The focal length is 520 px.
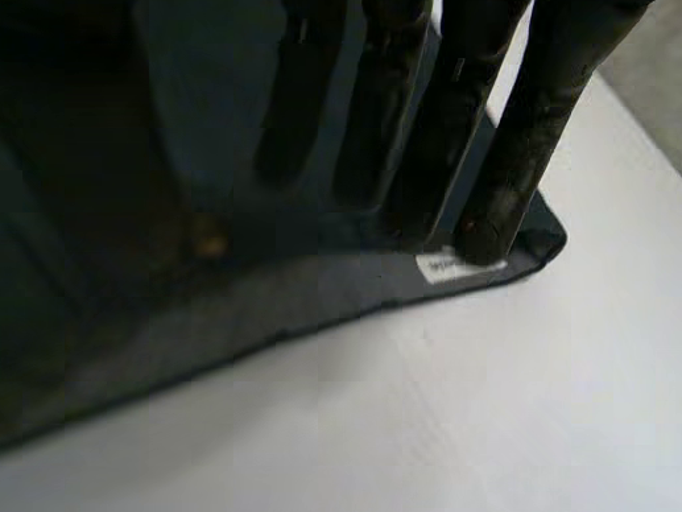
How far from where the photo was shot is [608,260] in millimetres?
410

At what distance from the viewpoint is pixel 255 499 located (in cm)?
17.7

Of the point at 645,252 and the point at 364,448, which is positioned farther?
the point at 645,252

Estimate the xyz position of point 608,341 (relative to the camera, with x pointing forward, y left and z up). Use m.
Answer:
(0.351, -0.177, -0.057)

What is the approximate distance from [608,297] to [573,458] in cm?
14.8

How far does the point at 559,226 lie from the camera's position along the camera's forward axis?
38.9 centimetres

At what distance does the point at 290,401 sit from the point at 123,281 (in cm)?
7.9

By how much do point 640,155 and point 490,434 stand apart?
46.3cm

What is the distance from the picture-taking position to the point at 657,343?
15.19 inches

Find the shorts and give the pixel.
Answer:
(226, 289)

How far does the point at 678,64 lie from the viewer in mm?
605

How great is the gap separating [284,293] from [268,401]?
0.05m

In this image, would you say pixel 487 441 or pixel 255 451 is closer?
pixel 255 451

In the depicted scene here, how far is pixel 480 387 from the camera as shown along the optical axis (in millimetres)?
265

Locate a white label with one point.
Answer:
(457, 264)

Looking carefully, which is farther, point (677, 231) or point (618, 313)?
point (677, 231)

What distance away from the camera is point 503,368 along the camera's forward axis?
0.28 meters

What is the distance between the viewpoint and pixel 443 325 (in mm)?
273

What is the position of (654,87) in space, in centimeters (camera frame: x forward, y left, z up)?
(62.6, -36.5, 19.6)
